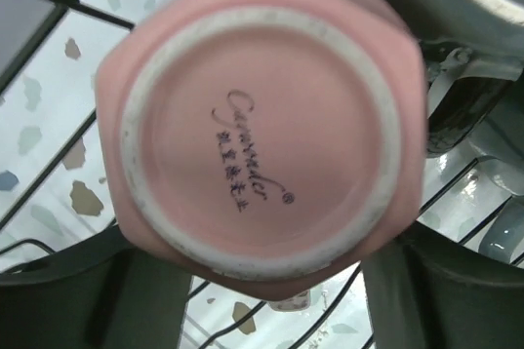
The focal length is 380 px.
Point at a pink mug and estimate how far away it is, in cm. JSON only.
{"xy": [262, 105], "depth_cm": 6.3}
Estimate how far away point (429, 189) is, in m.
0.20
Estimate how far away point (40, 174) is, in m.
0.21
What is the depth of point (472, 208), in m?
0.20
